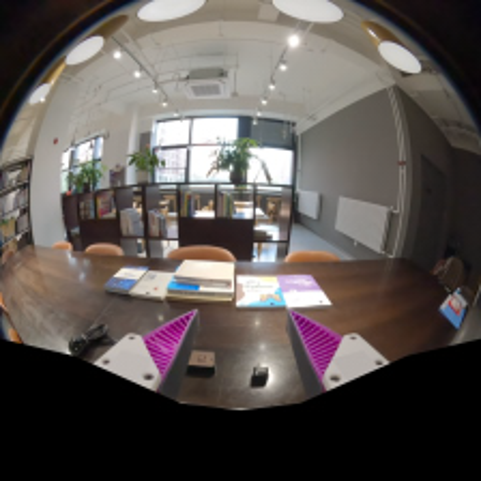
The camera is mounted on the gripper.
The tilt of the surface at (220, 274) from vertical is 89°.
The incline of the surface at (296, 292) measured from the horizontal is 1°.
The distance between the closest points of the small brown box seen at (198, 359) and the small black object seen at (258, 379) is 9.7 centimeters.
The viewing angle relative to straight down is 73°.
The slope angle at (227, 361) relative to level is 0°.
